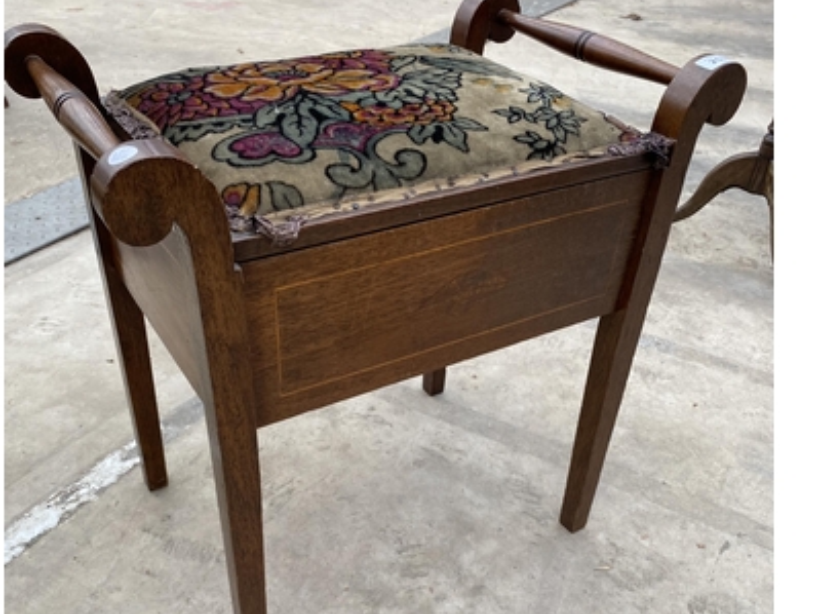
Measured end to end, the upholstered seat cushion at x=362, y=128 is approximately 17.9 inches.
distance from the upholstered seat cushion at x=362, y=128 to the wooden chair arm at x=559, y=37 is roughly 13.4 inches
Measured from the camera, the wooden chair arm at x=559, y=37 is 48.5 inches away.
